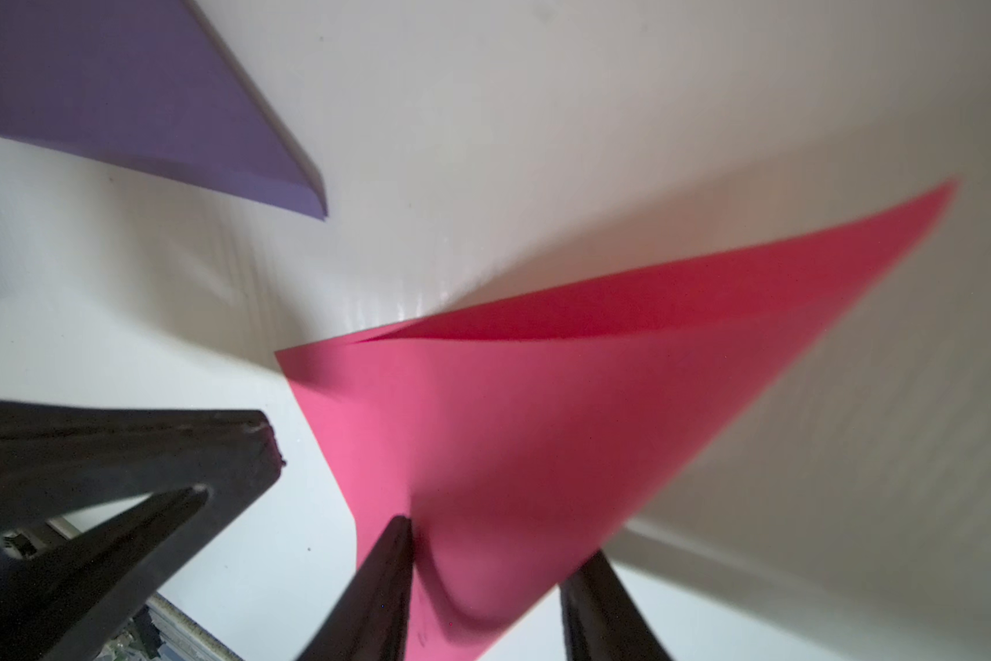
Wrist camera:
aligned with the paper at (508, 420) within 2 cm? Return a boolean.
False
